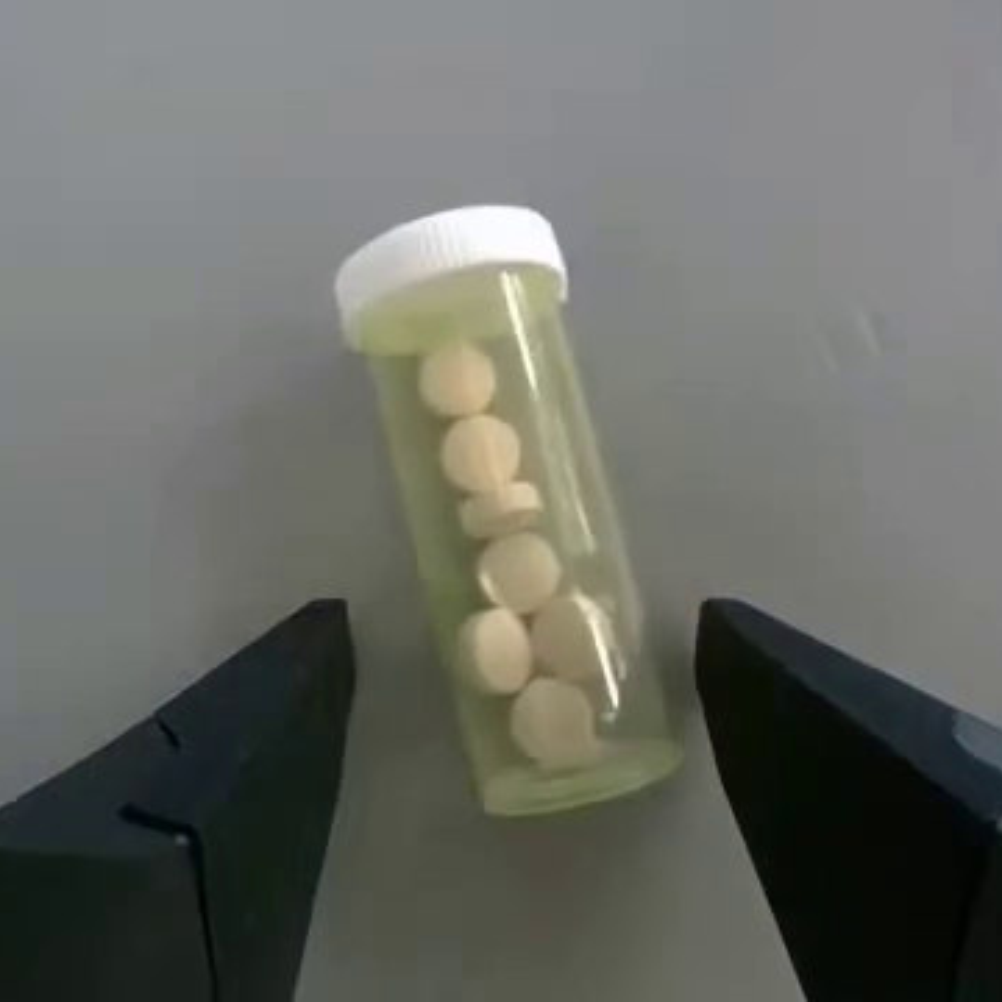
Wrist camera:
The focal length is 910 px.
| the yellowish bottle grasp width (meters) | 0.023 |
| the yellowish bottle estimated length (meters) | 0.065 |
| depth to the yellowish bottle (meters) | 0.099 |
